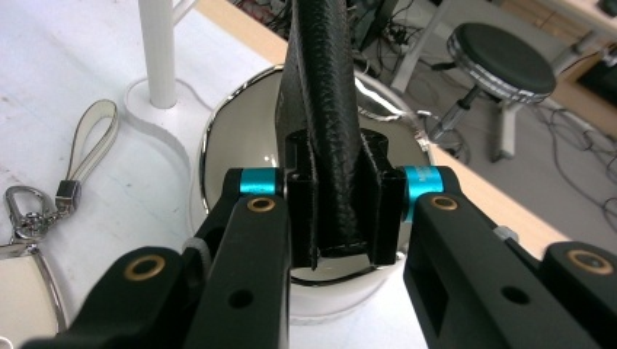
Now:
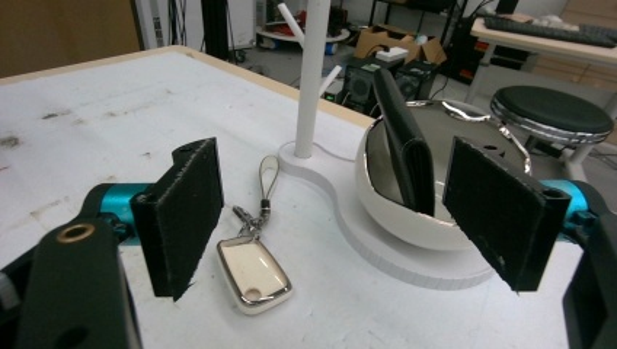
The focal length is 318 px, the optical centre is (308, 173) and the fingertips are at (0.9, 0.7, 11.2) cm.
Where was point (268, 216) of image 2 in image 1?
[71, 205]
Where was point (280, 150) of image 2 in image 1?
[129, 89]
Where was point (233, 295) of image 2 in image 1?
out of view
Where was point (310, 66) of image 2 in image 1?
out of view
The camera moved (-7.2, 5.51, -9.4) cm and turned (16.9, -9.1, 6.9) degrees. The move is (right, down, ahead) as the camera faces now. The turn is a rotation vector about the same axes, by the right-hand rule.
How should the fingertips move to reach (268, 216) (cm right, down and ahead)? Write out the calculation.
Same point in image 1: (71, 205)
Lens distortion: small
Without the rotation = (71, 205) rotated by (-16.9, 9.1, -6.9) degrees = (137, 323)
Parallax in x = 137 - 268 = -131 px
Pixels from centre = 137 - 308 = -171 px
Depth = (focal length × move right - pixels from centre × move ahead) / parallax = (318 × (-7.2) - (-171) × (-9.4)) / (-131) = (-2289.6 - 1607.4) / (-131) = -3897 / (-131) = 29.7 cm
Right of the camera = (x - centre x) × depth / focal length = (268 - 308) × 29.7 / 318 = -3.7 cm
Down from the camera = (y - centre y) × depth / focal length = (216 - 173) × 29.7 / 318 = 4.0 cm
From the fingertips = (right, down, depth) - fingertips = (-3.7, 4.0, 29.7) - (0.9, 0.7, 11.2) = (-4.6, 3.3, 18.5) cm
Is that point where the fingertips would close? no
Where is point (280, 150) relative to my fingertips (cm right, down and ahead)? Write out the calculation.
Same point in image 1: (129, 89)
Lens distortion: small
Without the rotation = (129, 89) rotated by (-16.9, 9.1, -6.9) degrees = (191, 204)
Parallax in x = 191 - 280 = -89 px
Pixels from centre = 191 - 308 = -117 px
Depth = (focal length × move right - pixels from centre × move ahead) / parallax = (318 × (-7.2) - (-117) × (-9.4)) / (-89) = (-2289.6 - 1099.8) / (-89) = -3389.4 / (-89) = 38.1 cm
Right of the camera = (x - centre x) × depth / focal length = (280 - 308) × 38.1 / 318 = -3.4 cm
Down from the camera = (y - centre y) × depth / focal length = (150 - 173) × 38.1 / 318 = -2.8 cm
From the fingertips = (right, down, depth) - fingertips = (-3.4, -2.8, 38.1) - (0.9, 0.7, 11.2) = (-4.3, -3.5, 26.9) cm
Is that point where the fingertips would close? no
